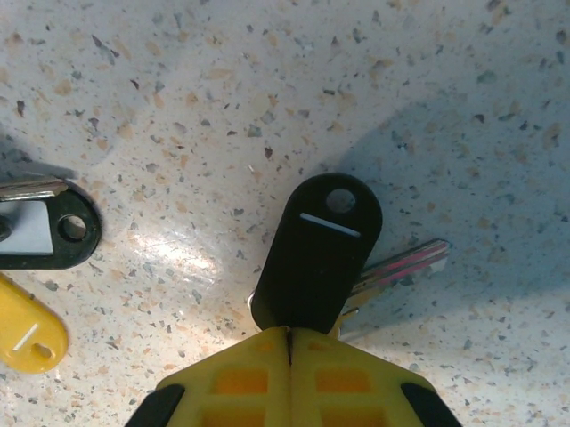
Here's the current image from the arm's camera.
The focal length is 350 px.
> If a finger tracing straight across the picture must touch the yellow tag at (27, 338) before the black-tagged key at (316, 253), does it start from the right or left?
left
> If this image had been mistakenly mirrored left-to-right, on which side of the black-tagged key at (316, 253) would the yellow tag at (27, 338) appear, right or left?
right
